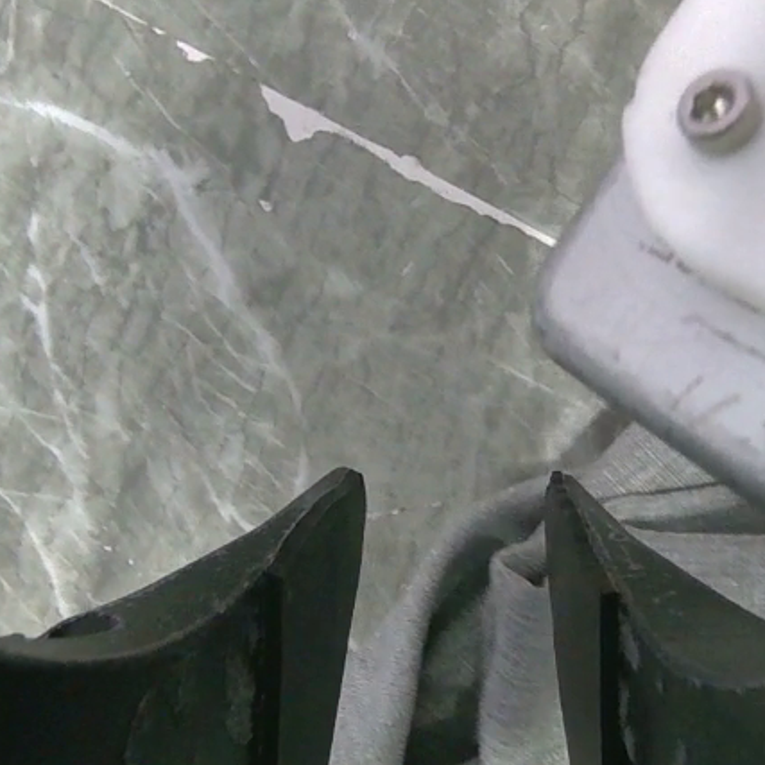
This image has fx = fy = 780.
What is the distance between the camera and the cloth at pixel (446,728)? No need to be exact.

around 21 centimeters

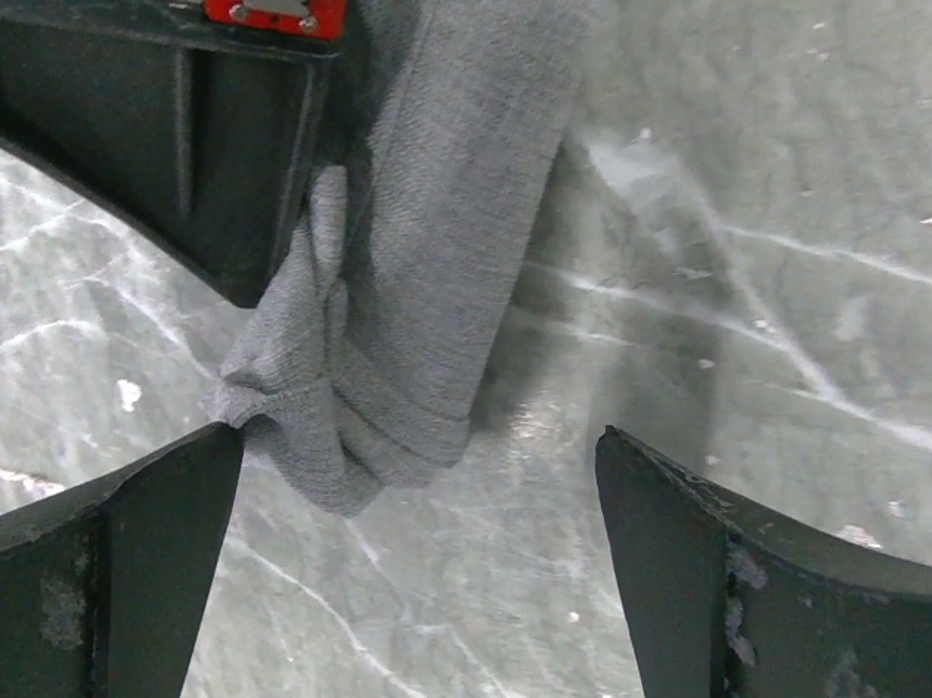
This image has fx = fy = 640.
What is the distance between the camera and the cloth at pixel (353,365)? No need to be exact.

around 16 centimeters

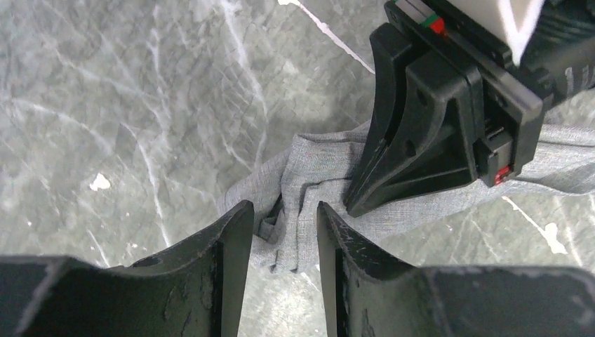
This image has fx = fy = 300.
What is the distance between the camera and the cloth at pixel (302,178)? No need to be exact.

around 19 centimeters

